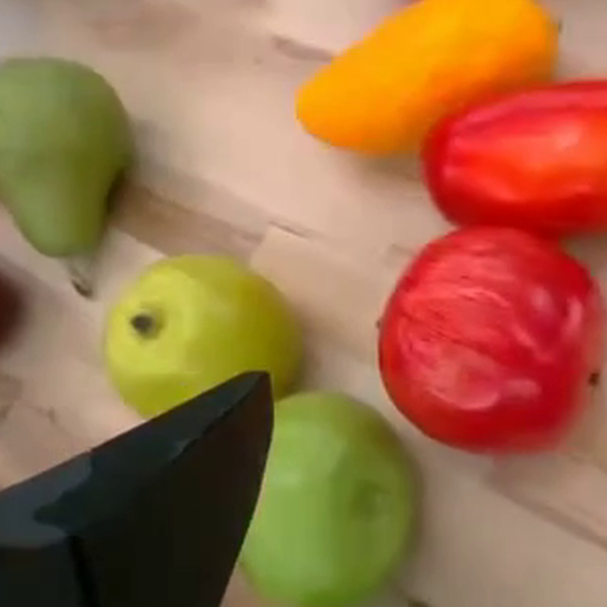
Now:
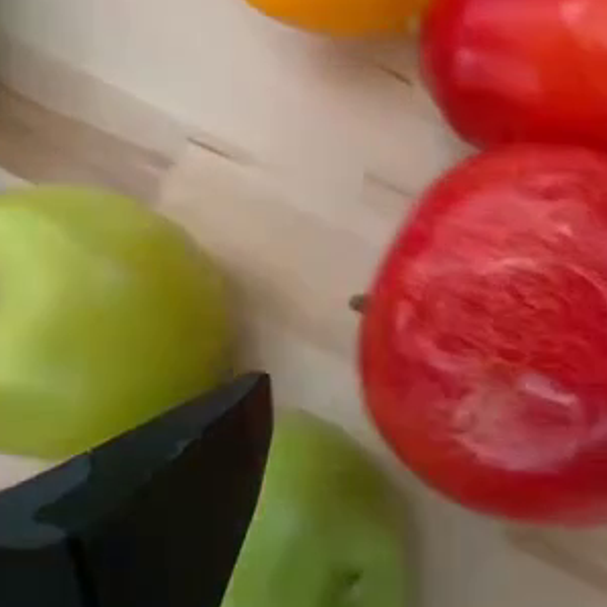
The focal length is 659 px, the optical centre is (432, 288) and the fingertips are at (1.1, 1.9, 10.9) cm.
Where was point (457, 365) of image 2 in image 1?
[430, 348]
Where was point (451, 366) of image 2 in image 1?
[426, 349]
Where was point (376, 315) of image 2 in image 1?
[387, 327]
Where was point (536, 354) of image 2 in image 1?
[473, 341]
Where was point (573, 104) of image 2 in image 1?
[510, 200]
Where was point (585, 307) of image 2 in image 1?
[499, 316]
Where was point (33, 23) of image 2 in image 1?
[167, 148]
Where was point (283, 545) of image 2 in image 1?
[336, 460]
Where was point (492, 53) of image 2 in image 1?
[463, 169]
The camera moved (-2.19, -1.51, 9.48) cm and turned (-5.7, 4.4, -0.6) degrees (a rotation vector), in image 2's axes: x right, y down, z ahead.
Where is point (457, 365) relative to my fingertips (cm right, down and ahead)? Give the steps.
Match in image 1: (430, 348)
Lens distortion: small
Without the rotation = (430, 348) rotated by (5.7, -4.4, 0.6) degrees = (379, 282)
Disparity in y = 282 - 365 = -83 px
Pixels from centre = 282 - 288 = -6 px
Depth = (focal length * move down - pixels from centre * move ahead) / disparity = (659 * (-1.51) - (-6) * 9.48) / (-83) = (-995.09 - (-56.88)) / (-83) = -938.21 / (-83) = 11.3 cm
Right of the camera = (x - centre x) * depth / focal length = (457 - 432) * 11.3 / 659 = 0.4 cm
Down from the camera = (y - centre y) * depth / focal length = (365 - 288) * 11.3 / 659 = 1.3 cm
Offset = (right, down, depth) - fingertips = (0.4, 1.3, 11.3) - (1.1, 1.9, 10.9) = (-0.7, -0.6, 0.4) cm
Would closing now pinch that exact spot? maybe
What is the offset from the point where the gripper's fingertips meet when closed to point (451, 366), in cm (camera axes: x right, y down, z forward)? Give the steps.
Match in image 1: (426, 349)
Lens distortion: small
Without the rotation = (426, 349) rotated by (5.7, -4.4, 0.6) degrees = (375, 283)
Disparity in y = 283 - 366 = -83 px
Pixels from centre = 283 - 288 = -5 px
Depth = (focal length * move down - pixels from centre * move ahead) / disparity = (659 * (-1.51) - (-5) * 9.48) / (-83) = (-995.09 - (-47.4)) / (-83) = -947.69 / (-83) = 11.4 cm
Right of the camera = (x - centre x) * depth / focal length = (451 - 432) * 11.4 / 659 = 0.3 cm
Down from the camera = (y - centre y) * depth / focal length = (366 - 288) * 11.4 / 659 = 1.3 cm
Offset = (right, down, depth) - fingertips = (0.3, 1.3, 11.4) - (1.1, 1.9, 10.9) = (-0.8, -0.6, 0.5) cm
Would closing now pinch that exact spot? maybe
